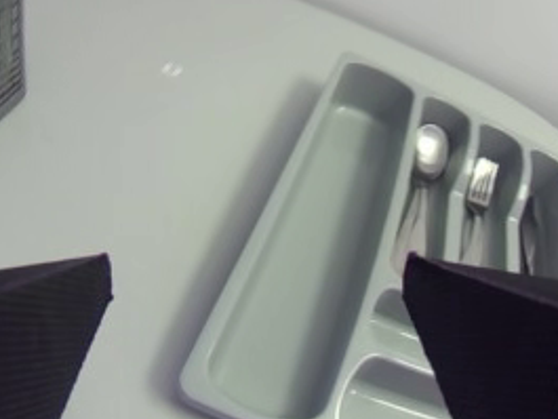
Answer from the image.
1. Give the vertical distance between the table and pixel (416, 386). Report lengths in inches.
1.0
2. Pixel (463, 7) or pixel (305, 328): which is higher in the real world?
pixel (463, 7)
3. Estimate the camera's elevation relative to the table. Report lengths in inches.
11.5
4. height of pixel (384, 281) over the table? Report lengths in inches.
1.8
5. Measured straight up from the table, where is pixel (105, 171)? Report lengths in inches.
0.0
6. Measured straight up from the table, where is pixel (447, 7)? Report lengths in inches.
2.9
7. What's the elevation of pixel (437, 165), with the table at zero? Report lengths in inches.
0.8
